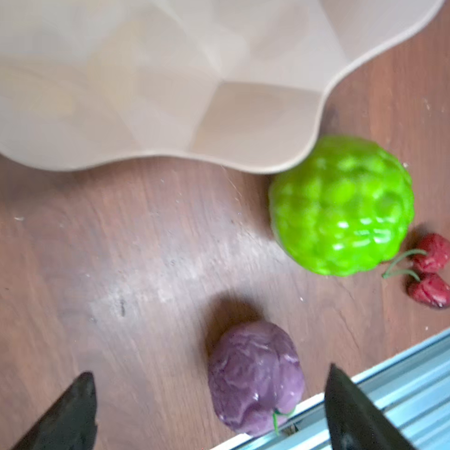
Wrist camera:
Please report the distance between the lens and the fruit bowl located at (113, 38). Approx. 14.9 cm.
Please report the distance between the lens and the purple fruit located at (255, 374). Approx. 17.3 cm.
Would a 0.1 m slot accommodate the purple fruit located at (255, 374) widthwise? Yep.
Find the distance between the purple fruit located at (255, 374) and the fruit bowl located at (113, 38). Approx. 17.9 cm.
